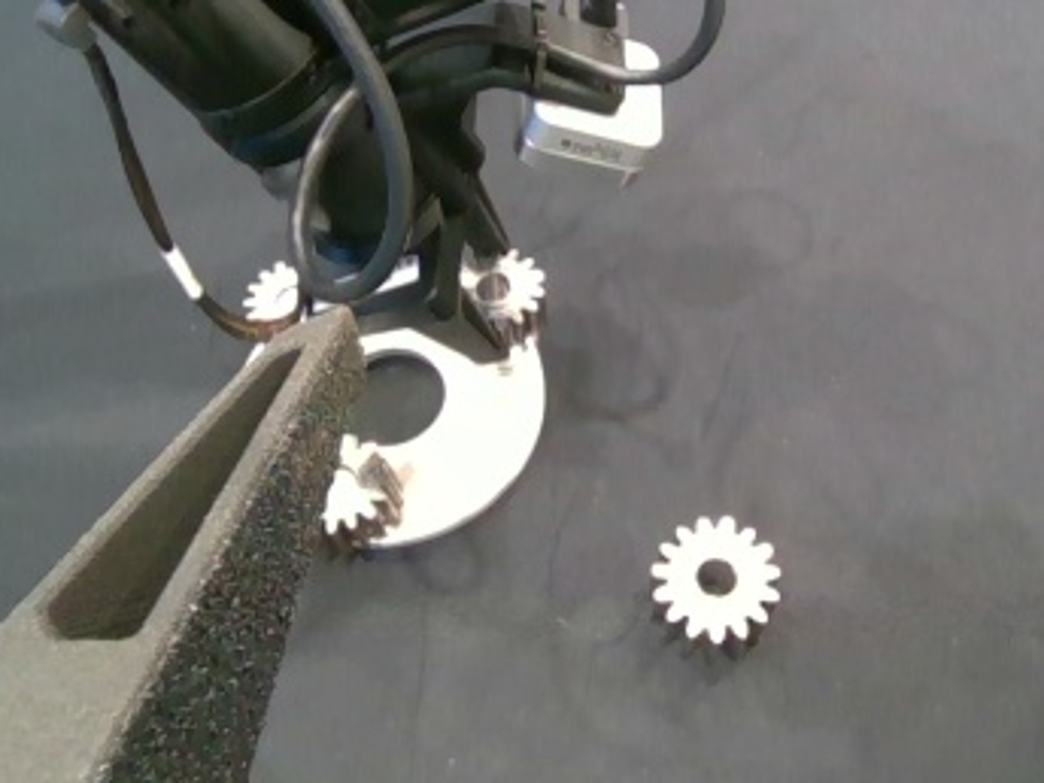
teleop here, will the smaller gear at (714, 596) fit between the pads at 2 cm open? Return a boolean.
false
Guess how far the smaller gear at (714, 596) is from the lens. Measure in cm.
39.2 cm
